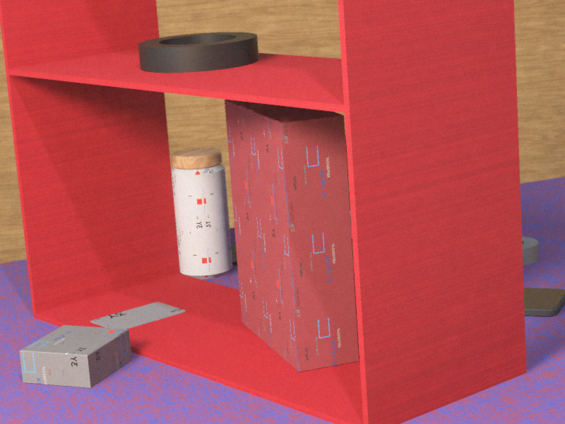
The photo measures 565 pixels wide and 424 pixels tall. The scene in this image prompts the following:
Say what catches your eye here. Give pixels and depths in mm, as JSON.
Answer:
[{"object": "card", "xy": [138, 316], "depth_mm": 1512}, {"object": "box", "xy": [293, 231], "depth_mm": 1281}]

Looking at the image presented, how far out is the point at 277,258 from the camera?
4.342ft

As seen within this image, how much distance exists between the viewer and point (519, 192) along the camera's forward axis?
124.7cm

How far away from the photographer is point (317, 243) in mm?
1290

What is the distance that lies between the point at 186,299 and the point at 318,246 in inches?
12.16

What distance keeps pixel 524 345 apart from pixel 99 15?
1.938ft

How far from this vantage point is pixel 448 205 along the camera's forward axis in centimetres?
119.1

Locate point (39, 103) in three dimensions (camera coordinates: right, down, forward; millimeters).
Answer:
(-253, -113, 1522)

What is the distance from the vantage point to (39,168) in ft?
5.03

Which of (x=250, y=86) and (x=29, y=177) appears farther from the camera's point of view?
(x=29, y=177)

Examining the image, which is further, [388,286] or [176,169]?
[176,169]

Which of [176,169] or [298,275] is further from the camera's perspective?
[176,169]

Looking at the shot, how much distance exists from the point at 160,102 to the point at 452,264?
0.53 meters

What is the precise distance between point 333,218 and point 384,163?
162mm

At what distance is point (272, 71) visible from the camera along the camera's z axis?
133.0 cm

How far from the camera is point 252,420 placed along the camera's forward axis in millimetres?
1217

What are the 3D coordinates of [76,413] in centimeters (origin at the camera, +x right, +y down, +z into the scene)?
(-17.8, 17.4, 126.3)

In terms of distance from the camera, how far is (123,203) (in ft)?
5.27
